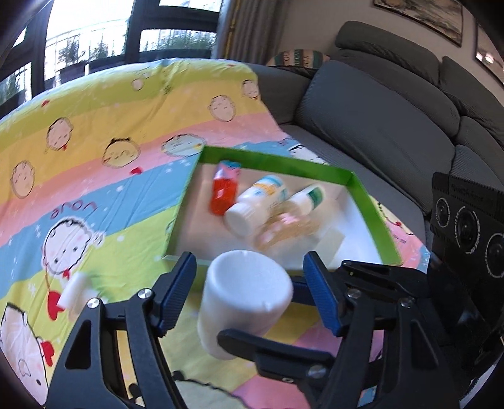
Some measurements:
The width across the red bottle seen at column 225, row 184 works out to 0.03 metres.
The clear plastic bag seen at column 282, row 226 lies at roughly 0.25 metres from the camera.
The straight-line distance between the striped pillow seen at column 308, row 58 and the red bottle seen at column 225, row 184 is 0.93 metres.
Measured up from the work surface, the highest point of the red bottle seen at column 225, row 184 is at 0.05 metres.
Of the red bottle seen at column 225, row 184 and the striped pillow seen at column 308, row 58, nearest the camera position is the red bottle.
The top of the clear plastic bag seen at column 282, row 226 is 0.04 metres above the work surface.
